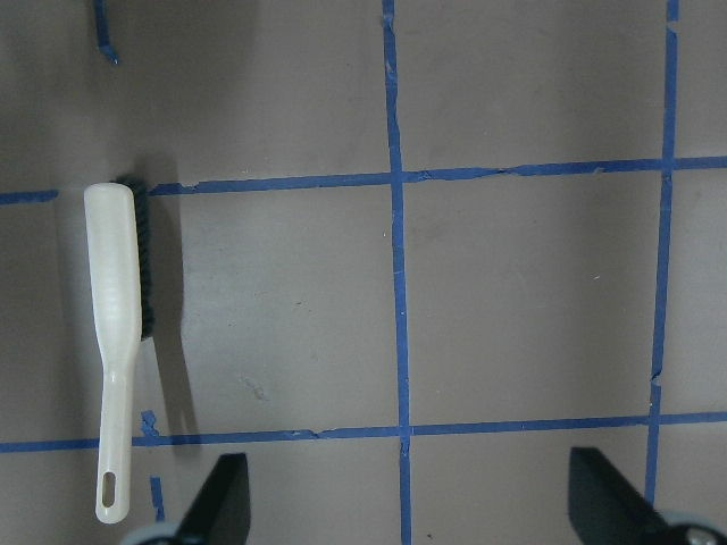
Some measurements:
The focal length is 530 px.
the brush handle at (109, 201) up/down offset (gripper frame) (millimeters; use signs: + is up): 85
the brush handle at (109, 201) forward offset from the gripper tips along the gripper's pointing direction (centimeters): 26.9
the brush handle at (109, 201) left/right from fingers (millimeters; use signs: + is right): -216
